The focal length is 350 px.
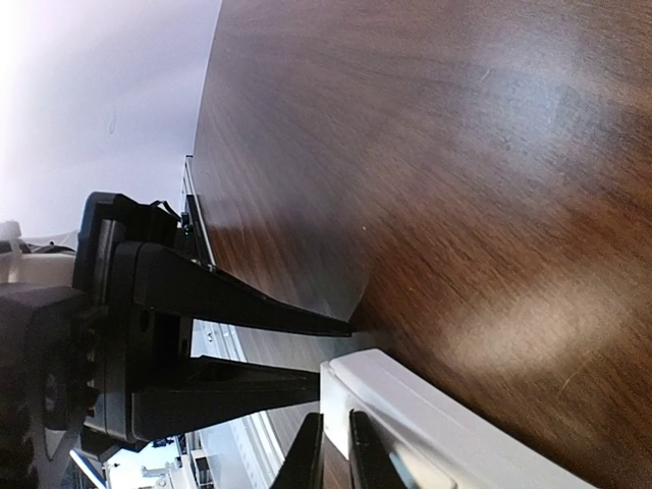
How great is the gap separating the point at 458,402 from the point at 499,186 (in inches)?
2.43

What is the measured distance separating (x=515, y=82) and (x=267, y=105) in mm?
177

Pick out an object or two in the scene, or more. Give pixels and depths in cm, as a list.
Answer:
- dark brown wood-grain counter [458,153]: 8.9 cm

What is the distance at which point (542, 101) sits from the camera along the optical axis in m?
0.065

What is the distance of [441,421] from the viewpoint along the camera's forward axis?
79mm

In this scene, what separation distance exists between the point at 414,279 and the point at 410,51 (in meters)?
0.075

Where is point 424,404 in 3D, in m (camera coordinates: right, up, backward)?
(0.026, -0.045, -0.086)

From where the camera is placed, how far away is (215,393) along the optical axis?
10.3 cm

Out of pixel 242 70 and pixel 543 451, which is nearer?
pixel 543 451

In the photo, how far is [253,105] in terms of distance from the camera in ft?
0.789

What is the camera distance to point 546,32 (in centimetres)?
6.1

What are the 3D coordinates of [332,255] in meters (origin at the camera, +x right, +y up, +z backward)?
(0.001, -0.005, -0.147)

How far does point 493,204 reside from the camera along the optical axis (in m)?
0.080

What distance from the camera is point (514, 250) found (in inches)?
2.95

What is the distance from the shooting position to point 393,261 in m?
0.114

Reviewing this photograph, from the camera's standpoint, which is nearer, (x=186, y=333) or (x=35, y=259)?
(x=35, y=259)

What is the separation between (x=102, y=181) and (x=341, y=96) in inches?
22.03
